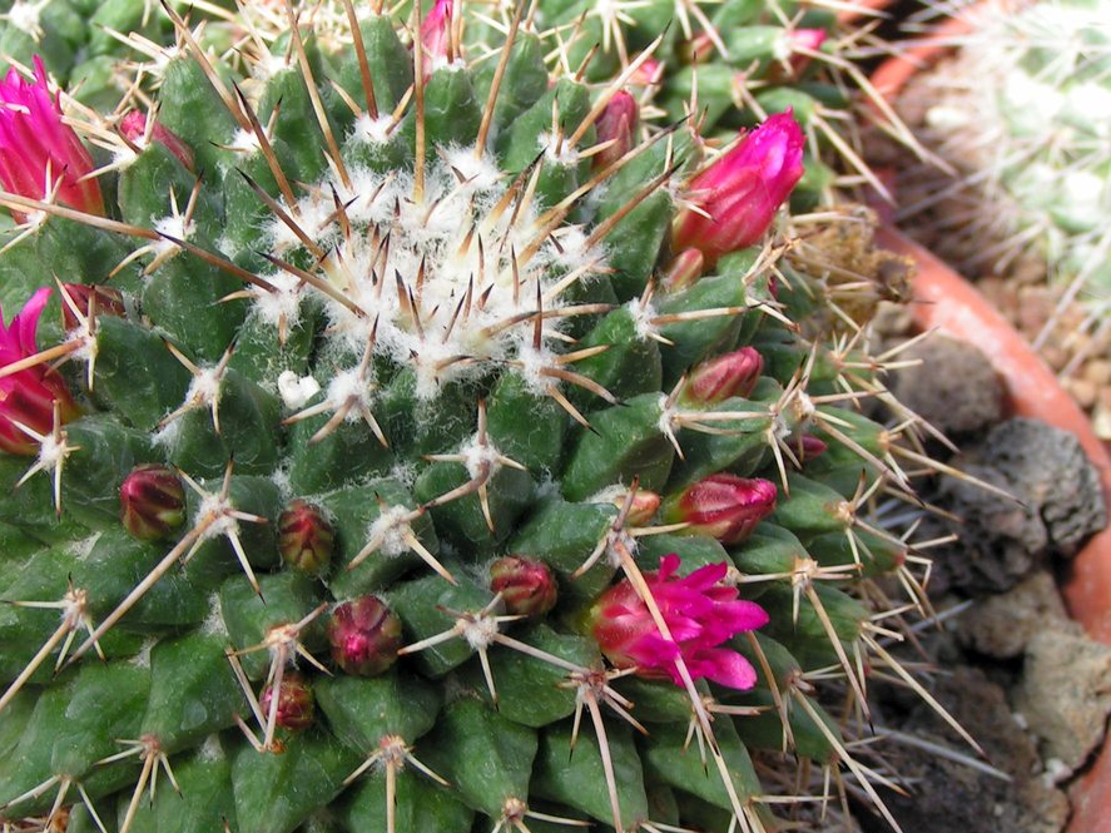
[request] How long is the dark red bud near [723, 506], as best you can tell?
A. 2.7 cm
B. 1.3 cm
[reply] B.
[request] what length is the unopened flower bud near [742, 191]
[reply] 2.2 cm
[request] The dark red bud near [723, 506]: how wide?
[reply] 0.8 cm
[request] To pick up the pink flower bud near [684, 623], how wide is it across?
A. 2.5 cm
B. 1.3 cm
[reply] B.
